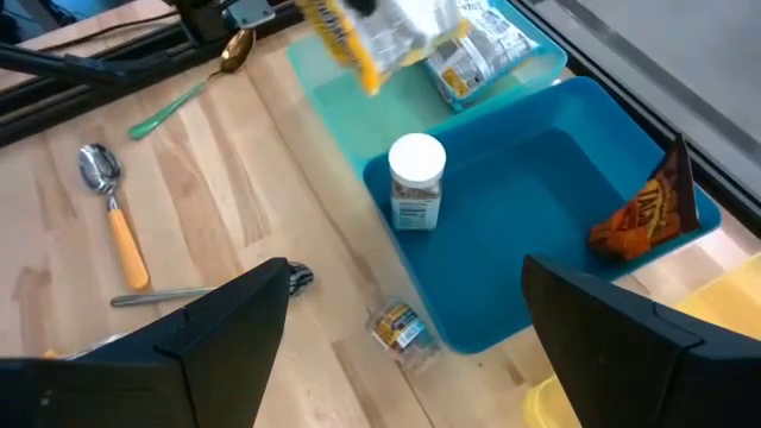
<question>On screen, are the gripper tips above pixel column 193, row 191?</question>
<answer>No.</answer>
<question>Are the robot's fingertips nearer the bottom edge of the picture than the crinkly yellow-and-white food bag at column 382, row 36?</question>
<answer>Yes.</answer>
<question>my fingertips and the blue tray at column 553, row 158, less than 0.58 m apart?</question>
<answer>Yes</answer>
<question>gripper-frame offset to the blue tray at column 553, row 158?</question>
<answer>Move the gripper 18.0 cm right, 3.8 cm down and 32.0 cm forward.</answer>
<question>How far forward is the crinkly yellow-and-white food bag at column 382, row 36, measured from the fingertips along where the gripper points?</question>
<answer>20.5 cm ahead.</answer>
